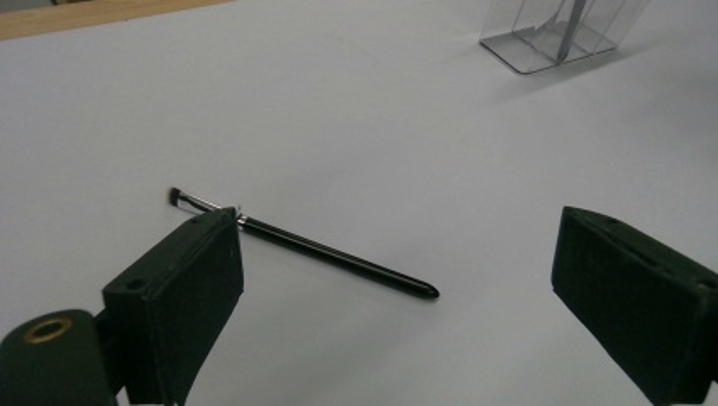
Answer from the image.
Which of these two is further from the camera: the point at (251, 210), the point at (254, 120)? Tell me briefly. The point at (254, 120), I'd say.
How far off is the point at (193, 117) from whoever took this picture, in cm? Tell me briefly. Approximately 24.1 cm.
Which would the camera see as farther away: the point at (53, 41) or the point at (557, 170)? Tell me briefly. That's the point at (53, 41).
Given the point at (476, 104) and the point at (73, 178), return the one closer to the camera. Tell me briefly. The point at (73, 178) is the nearer one.
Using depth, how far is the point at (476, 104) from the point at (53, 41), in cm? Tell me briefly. My estimate is 32.7 cm.
